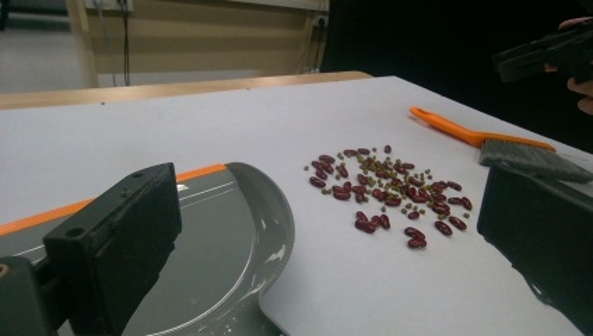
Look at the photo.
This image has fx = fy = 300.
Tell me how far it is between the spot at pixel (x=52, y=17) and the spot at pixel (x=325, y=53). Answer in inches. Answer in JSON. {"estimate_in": 100.0}
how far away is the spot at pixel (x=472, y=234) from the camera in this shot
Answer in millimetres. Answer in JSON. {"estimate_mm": 263}
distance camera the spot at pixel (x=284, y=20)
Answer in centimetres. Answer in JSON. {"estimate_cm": 167.2}
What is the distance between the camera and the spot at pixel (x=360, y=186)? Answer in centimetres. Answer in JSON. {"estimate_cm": 29.3}
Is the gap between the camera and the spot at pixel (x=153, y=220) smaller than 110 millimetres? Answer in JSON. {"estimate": true}
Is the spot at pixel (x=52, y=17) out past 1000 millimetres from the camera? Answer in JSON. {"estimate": true}
